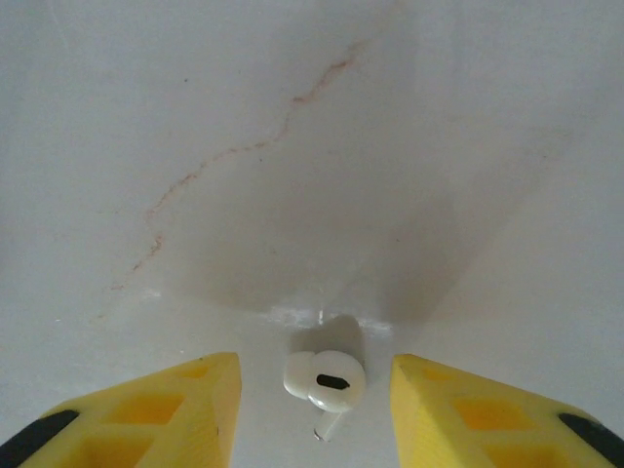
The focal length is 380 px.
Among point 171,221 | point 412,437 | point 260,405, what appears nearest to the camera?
point 412,437

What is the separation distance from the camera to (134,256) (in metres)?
0.103

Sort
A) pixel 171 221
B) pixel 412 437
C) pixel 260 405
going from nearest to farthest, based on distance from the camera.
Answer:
1. pixel 412 437
2. pixel 171 221
3. pixel 260 405

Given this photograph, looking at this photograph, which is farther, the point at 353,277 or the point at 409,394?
the point at 353,277

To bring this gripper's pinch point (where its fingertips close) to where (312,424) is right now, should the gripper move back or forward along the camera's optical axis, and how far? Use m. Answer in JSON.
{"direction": "forward", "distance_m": 0.029}

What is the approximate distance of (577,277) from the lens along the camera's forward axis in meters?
0.095

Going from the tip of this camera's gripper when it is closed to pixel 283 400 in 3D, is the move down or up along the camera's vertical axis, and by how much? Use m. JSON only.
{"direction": "down", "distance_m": 0.018}

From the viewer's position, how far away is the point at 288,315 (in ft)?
0.349

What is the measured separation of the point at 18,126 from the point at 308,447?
0.124 metres

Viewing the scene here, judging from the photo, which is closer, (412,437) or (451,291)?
(412,437)

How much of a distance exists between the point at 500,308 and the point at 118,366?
4.48 inches

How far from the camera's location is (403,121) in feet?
0.275

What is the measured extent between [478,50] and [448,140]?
0.061 ft

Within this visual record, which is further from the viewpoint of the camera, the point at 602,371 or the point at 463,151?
the point at 602,371

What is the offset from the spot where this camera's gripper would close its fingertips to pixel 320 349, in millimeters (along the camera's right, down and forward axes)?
(2, 0, 16)

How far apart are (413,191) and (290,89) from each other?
0.120ft

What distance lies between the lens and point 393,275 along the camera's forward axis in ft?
0.325

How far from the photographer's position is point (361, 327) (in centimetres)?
10.6

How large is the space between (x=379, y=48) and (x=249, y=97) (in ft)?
0.097

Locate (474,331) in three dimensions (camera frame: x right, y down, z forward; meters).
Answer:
(0.045, 0.026, 0.104)

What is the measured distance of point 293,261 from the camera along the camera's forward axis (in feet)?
0.327

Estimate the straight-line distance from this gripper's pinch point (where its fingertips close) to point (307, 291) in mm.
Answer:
21

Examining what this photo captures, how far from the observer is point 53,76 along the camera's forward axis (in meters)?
0.086

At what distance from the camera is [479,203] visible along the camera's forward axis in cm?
9.0

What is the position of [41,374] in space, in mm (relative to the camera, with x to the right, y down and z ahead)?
(-87, 46, 123)

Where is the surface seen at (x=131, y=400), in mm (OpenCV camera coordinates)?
(-33, 30, 69)
